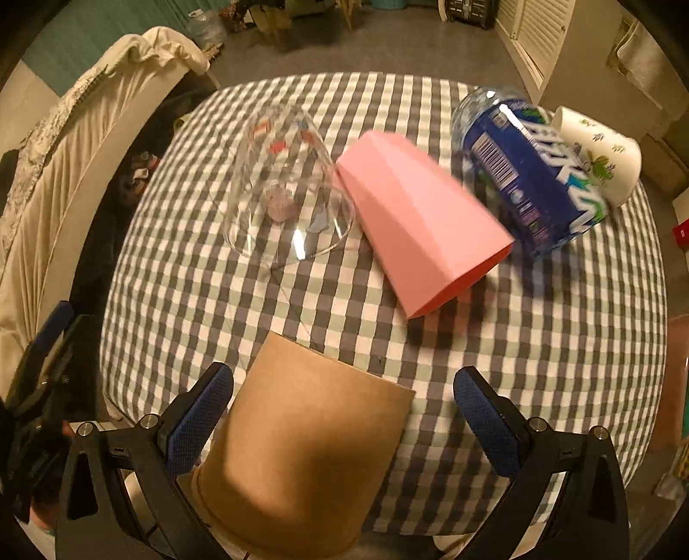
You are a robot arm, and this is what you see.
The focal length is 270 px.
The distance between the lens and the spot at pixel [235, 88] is 24.3 cm.
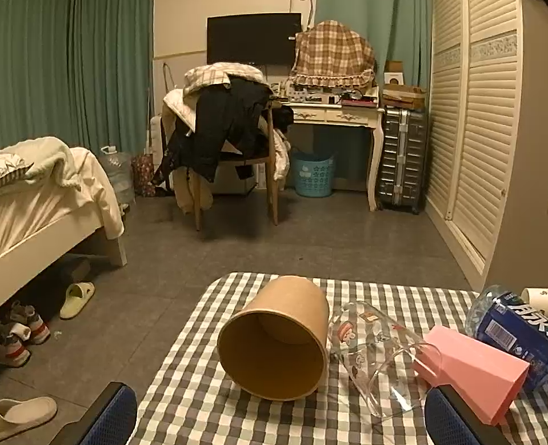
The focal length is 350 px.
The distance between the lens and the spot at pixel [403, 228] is 206.3 cm.
